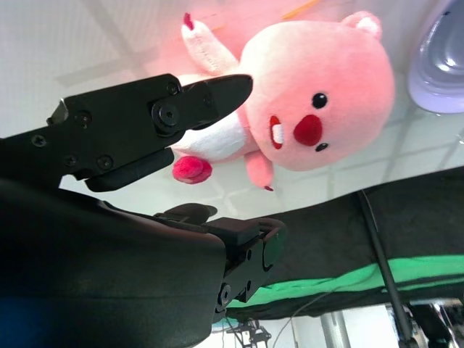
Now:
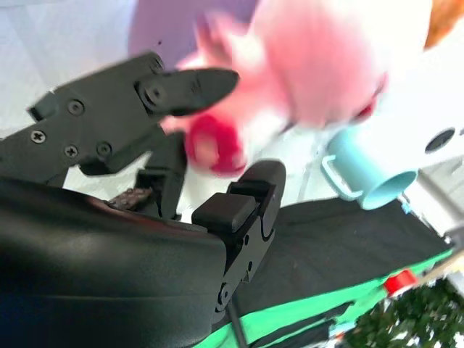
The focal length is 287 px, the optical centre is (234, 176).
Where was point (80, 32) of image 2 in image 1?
[375, 12]
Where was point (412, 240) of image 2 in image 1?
out of view
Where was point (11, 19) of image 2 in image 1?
[331, 11]
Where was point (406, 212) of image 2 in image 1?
out of view
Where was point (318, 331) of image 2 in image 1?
[452, 288]
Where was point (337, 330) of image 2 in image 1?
out of view
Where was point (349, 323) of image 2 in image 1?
out of view
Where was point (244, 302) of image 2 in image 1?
[391, 247]
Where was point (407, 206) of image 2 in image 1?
out of view
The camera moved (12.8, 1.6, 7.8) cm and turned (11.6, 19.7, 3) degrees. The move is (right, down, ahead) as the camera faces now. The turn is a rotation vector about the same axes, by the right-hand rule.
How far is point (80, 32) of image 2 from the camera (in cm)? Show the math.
Match in image 1: (375, 12)
Lens distortion: small
Corrected for the turn = (375, 12) rotated by (-11.6, -19.7, -3) degrees = (254, 89)
Shift in x = 254 − 80 = 174 px
Pixels from centre = 254 − 234 = 20 px
Depth = (focal length × move right − pixels from centre × move ahead) ÷ shift = (287 × 12.8 − 20 × 7.8) ÷ 174 = (3673.6 − 156) ÷ 174 = 3517.6 ÷ 174 = 20.2 cm
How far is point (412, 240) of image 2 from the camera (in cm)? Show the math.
Match in image 1: out of view, so can't triangulate
Depth ≈ 77.9 cm
